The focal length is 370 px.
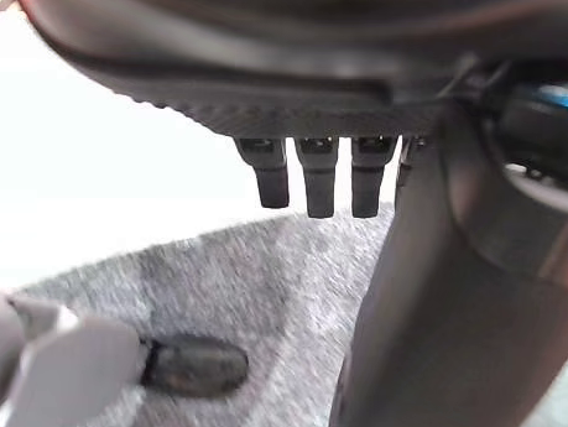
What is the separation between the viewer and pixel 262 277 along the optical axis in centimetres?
51.8

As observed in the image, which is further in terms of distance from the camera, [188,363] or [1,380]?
[188,363]

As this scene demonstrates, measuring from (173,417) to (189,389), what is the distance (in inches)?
2.03

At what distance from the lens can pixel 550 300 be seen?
0.056m

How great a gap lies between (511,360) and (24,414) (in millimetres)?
242

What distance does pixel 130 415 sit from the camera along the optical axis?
1.539 ft

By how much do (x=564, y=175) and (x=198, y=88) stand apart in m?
0.060

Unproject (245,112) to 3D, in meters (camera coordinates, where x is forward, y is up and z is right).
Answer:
(0.083, 0.022, -0.008)

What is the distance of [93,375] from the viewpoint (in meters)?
0.279

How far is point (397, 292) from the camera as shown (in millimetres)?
75

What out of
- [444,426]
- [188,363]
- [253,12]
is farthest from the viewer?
[188,363]

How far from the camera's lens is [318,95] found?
0.210ft

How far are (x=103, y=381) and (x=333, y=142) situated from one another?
0.272 meters

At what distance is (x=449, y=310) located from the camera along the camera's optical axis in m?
0.064

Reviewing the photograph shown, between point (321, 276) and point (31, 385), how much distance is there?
364mm

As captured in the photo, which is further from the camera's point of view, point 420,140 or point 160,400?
point 160,400

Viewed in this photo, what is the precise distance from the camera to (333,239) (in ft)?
1.780

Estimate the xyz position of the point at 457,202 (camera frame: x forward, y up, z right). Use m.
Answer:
(0.059, 0.002, 0.029)

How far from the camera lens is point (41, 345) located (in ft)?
0.711

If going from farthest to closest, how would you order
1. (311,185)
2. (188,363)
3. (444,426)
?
(188,363) → (311,185) → (444,426)

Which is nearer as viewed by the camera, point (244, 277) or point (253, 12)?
point (253, 12)

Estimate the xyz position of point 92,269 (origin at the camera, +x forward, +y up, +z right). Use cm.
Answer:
(51.2, -7.2, -24.1)
